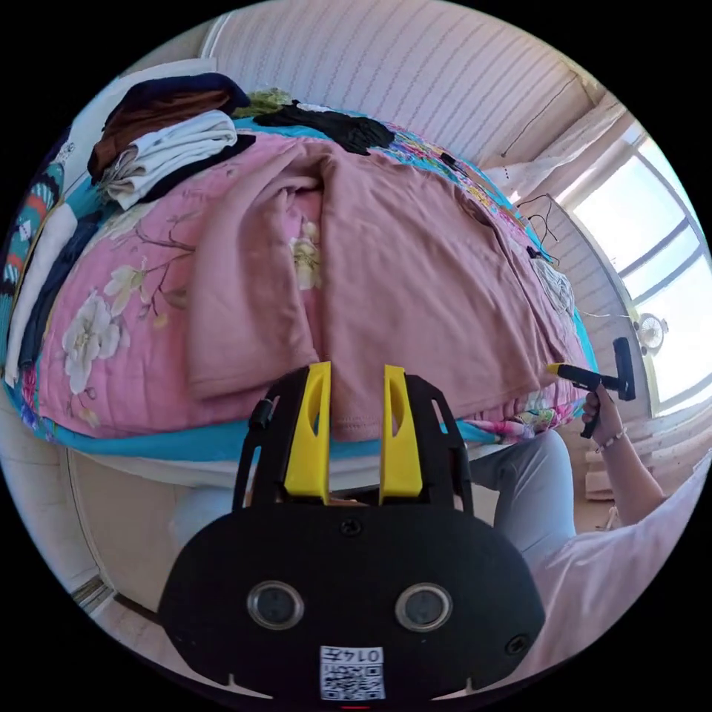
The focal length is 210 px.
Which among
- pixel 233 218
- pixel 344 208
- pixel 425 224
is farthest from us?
pixel 425 224

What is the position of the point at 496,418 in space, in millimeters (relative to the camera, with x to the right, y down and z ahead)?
(218, 85, 283)

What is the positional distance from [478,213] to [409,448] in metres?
0.674

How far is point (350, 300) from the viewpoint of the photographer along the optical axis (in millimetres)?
230

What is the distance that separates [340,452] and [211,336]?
6.69 inches

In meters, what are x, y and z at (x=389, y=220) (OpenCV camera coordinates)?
(0.053, -0.250, 0.312)

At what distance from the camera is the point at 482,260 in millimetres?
390

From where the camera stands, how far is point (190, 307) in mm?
173

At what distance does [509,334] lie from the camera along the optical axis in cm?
32.8

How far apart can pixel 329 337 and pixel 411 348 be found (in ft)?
0.316

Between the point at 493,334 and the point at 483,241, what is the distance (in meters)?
0.296

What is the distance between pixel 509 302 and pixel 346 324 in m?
0.401

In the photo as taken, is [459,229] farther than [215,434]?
Yes

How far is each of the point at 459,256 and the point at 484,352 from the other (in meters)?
0.196

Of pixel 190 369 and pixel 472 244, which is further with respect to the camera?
pixel 472 244

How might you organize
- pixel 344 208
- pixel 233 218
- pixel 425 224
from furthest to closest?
pixel 425 224, pixel 344 208, pixel 233 218

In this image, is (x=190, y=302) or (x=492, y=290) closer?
(x=190, y=302)

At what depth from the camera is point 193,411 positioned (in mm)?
155

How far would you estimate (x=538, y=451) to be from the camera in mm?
360

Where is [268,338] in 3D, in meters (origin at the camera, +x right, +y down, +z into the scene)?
(-0.089, -0.026, 0.195)

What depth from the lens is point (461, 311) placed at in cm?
29.7

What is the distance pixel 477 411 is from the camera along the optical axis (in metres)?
0.261

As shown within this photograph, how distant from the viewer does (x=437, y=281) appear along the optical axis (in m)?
0.297
